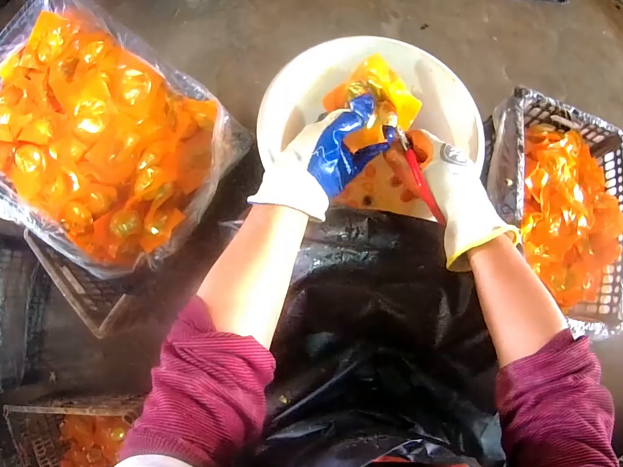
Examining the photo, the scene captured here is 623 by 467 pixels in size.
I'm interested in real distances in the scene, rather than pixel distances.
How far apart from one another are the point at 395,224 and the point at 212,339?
0.828ft

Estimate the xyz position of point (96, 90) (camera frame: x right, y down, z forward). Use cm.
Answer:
(-32.5, -22.7, 44.5)

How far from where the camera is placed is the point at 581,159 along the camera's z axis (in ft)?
1.976

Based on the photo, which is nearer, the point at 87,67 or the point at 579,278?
the point at 87,67

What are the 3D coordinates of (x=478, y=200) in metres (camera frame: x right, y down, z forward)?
(0.169, -0.036, 0.334)

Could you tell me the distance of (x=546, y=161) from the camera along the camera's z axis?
57.5 cm

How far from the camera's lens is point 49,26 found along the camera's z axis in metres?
0.372

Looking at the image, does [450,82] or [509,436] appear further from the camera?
[450,82]

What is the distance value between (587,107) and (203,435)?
1.196 m

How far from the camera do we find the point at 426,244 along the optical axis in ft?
1.292

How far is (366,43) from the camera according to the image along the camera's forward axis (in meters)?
0.480

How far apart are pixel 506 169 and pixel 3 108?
0.861 meters

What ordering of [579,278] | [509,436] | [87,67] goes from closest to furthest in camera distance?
[509,436]
[87,67]
[579,278]

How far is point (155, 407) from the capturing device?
21.1 centimetres

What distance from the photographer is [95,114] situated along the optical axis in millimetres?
447

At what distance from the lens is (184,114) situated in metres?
0.524

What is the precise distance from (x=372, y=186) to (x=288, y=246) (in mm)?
501

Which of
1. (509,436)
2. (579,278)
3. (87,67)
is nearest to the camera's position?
(509,436)

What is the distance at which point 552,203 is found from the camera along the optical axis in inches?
22.49

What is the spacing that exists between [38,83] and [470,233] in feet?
2.074

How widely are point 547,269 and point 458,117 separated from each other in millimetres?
365

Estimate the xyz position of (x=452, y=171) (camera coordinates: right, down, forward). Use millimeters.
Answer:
(145, -66, 346)
